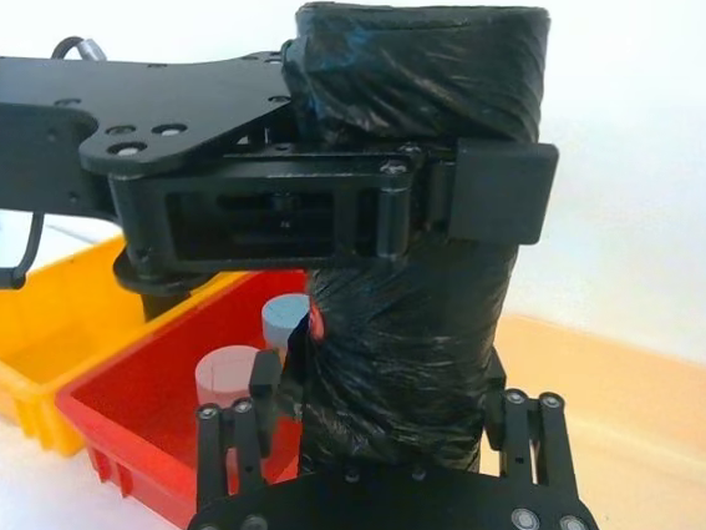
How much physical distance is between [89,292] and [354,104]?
48.8cm

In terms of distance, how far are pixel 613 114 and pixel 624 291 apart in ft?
0.44

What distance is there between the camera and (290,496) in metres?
0.10

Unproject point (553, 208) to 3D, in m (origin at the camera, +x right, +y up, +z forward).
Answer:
(0.153, 0.043, 0.371)

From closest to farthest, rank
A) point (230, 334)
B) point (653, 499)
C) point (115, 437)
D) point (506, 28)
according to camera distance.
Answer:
point (506, 28) → point (115, 437) → point (653, 499) → point (230, 334)

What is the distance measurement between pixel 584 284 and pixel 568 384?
85mm

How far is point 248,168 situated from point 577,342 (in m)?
0.37

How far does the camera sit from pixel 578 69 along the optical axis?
0.32 meters

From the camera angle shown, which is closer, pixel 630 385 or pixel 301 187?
pixel 301 187

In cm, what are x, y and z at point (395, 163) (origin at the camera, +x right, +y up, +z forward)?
(0.8, 1.9, 9.2)

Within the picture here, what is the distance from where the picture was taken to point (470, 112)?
3.33 inches

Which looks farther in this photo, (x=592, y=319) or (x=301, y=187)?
(x=592, y=319)

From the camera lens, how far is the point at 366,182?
89 millimetres

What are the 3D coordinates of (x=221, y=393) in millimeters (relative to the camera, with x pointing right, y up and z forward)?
(-81, -79, 303)

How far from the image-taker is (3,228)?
2.272 ft

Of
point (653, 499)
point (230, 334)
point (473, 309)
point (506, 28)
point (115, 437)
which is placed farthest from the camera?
point (230, 334)

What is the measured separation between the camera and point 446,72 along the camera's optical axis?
0.274 feet

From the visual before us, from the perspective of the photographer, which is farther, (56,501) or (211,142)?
(56,501)

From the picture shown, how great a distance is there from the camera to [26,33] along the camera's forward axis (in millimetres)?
581

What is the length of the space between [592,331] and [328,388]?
332mm

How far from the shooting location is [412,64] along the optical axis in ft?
0.27

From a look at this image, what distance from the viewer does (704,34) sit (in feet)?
0.93

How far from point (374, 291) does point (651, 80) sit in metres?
0.30
